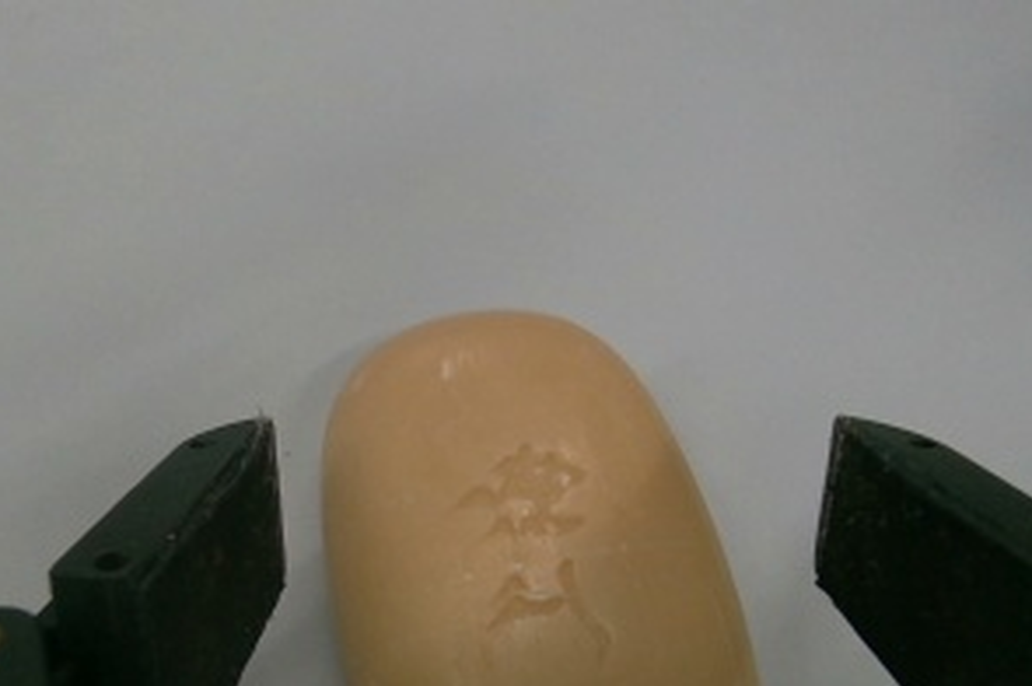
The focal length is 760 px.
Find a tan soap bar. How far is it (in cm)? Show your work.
Position in the image: (540, 621)
Endpoints: (337, 616), (721, 559)
Size in the image = √((721 − 337)² + (616 − 559)²) = 388 px
Real size ≈ 5.6 cm
Depth = focal length × real size ÷ size in the image = 760 × 5.6 ÷ 388 = 11.0 cm
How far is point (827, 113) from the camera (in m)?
0.185
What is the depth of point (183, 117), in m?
0.171
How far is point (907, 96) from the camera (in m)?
0.190
